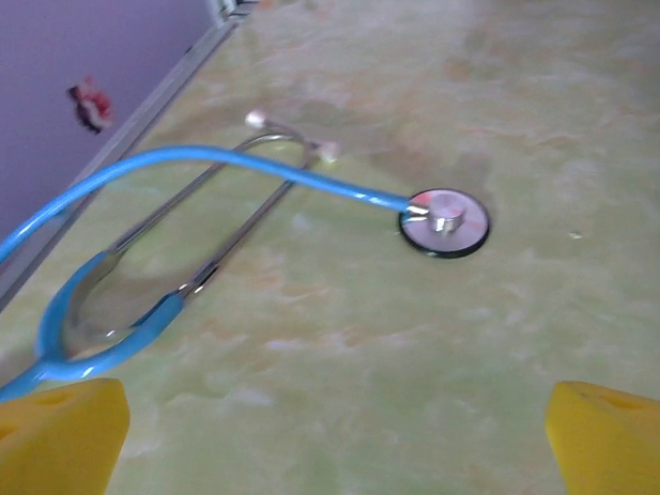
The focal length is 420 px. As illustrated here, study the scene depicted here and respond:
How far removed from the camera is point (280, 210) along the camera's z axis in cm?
23.4

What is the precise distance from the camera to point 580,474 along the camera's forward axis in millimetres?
83

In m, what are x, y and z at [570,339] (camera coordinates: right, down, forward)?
(0.099, 0.038, 0.172)

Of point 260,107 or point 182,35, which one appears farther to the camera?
point 182,35

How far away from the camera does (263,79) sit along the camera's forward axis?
12.75 inches

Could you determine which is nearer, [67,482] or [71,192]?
[67,482]

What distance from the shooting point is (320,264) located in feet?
0.684

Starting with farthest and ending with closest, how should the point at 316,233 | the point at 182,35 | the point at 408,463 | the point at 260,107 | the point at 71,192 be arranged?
the point at 182,35 → the point at 260,107 → the point at 71,192 → the point at 316,233 → the point at 408,463

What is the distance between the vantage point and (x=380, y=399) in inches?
6.51

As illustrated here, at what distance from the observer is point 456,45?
12.87 inches

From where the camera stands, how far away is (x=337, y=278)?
0.202m

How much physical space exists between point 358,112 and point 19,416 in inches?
9.99

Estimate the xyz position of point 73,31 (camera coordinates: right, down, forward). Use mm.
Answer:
(-192, -162, 310)

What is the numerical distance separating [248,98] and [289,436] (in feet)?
0.784

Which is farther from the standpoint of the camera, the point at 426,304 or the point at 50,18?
the point at 50,18

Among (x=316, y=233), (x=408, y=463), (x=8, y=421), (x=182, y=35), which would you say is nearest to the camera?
(x=8, y=421)

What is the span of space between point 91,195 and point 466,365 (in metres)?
0.243

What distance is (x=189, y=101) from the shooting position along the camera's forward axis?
315mm

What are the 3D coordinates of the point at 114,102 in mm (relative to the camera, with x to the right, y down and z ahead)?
(-184, -124, 355)

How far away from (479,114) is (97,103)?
0.973 feet

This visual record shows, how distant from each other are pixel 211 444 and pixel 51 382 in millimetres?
78

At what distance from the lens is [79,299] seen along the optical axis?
20.7 centimetres

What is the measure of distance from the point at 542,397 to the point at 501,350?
2.3 centimetres
